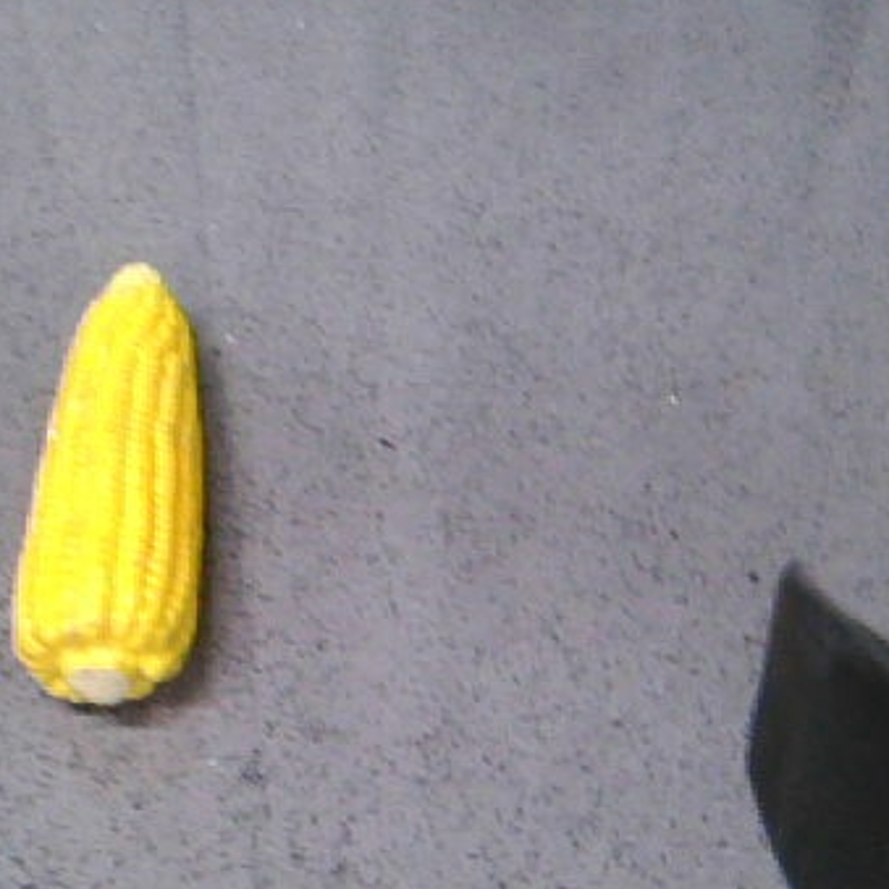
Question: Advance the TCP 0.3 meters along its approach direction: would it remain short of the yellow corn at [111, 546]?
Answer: No.

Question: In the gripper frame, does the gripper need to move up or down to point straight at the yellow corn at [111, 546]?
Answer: Down.

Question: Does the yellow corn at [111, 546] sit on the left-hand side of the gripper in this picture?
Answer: Yes.

